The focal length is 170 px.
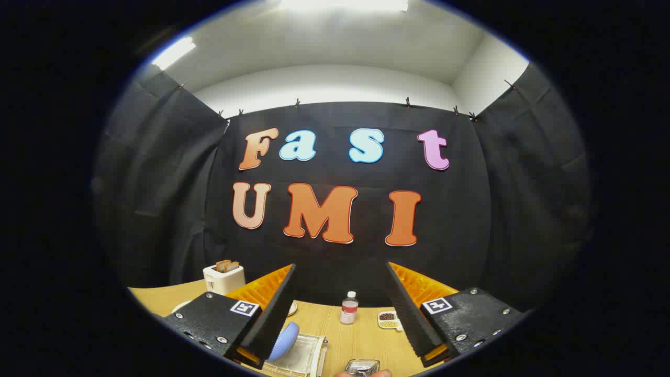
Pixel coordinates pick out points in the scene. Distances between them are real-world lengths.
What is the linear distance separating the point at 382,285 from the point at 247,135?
51.23 inches

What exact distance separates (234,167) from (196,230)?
544mm

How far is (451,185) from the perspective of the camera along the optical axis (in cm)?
72.2

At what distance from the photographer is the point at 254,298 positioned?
7.7 cm

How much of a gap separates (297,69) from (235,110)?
759 mm

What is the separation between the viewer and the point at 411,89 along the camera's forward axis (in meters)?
1.025

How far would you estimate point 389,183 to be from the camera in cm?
77.2

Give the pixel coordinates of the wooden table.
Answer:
(361, 337)

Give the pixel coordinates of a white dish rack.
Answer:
[310,356]

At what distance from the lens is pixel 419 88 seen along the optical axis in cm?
102.6

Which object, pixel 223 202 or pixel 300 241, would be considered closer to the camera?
pixel 300 241

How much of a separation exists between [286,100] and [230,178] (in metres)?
0.783

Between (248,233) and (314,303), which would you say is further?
(248,233)

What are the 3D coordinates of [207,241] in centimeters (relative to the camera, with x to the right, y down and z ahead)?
(-86.2, 34.5, 82.4)

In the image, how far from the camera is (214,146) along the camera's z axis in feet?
3.115

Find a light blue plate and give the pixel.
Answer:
[285, 340]

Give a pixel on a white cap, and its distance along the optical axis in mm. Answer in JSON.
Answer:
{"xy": [352, 295], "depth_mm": 475}

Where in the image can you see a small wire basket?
(362, 365)

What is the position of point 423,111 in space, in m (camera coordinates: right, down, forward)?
(0.517, -0.592, 0.851)

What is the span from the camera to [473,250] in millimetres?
622

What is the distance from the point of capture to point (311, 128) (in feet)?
3.016

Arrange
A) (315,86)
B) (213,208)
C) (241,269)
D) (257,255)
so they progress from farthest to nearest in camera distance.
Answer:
1. (315,86)
2. (213,208)
3. (257,255)
4. (241,269)
